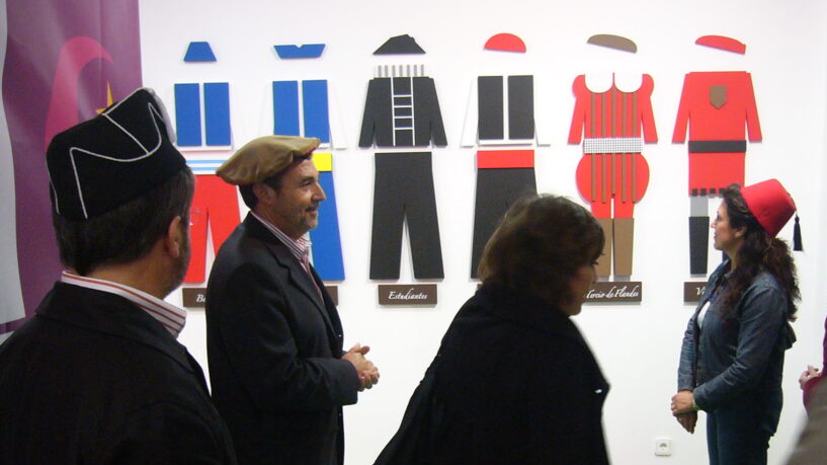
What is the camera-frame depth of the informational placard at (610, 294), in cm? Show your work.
Opposite edges: (588, 293), (642, 292)
True span across the line of sight ≈ 27.2 cm
Span in the image = √((642 - 588)² + (293 - 292)²) = 54 px
Focal length ≈ 980 px
Depth = focal length × true span / span in the image = 980 × 27.2 / 54 = 493.6 cm
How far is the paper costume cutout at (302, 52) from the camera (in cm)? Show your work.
Opposite edges: (273, 50), (325, 49)
True span across the line of sight ≈ 25.4 cm
Span in the image = √((325 - 273)² + (50 - 49)²) = 52 px
Depth = focal length × true span / span in the image = 980 × 25.4 / 52 = 478.7 cm
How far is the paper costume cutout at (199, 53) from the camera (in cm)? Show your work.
Opposite edges: (182, 59), (216, 57)
True span across the line of sight ≈ 17.1 cm
Span in the image = √((216 - 182)² + (59 - 57)²) = 34 px
Depth = focal length × true span / span in the image = 980 × 17.1 / 34 = 492.9 cm
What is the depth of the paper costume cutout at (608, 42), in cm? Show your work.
Opposite edges: (588, 38), (637, 48)
True span across the line of sight ≈ 24.9 cm
Span in the image = √((637 - 588)² + (48 - 38)²) = 50 px
Depth = focal length × true span / span in the image = 980 × 24.9 / 50 = 488.0 cm
